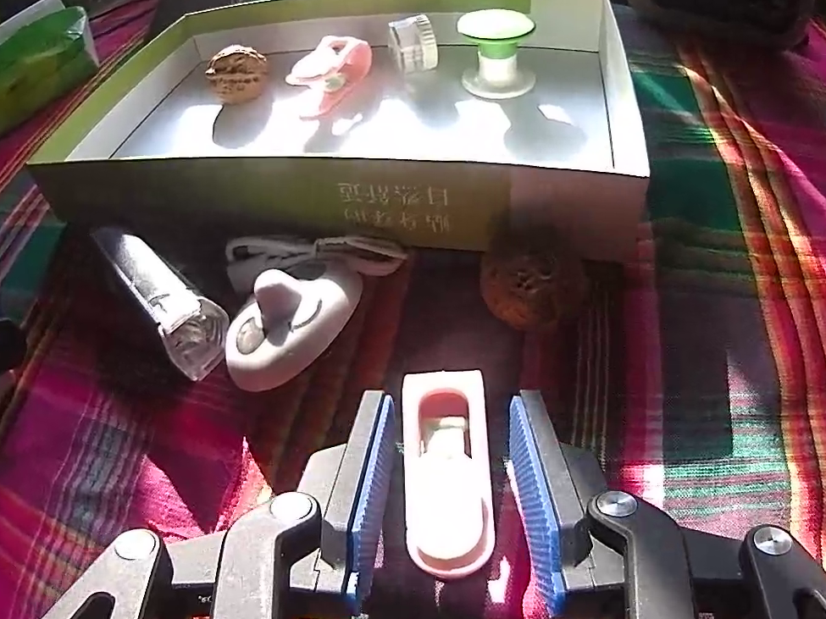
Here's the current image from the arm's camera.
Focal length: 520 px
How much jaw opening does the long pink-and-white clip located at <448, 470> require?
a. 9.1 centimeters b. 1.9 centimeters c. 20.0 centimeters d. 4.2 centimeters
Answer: b. 1.9 centimeters
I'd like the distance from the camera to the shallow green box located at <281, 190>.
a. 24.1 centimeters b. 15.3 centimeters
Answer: b. 15.3 centimeters
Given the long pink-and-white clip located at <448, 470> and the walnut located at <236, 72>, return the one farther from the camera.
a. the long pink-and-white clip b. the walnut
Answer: b. the walnut
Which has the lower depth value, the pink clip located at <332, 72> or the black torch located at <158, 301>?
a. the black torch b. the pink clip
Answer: a. the black torch
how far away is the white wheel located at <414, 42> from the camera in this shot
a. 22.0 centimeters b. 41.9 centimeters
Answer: a. 22.0 centimeters
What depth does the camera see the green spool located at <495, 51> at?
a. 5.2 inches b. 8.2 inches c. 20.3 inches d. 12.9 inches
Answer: b. 8.2 inches
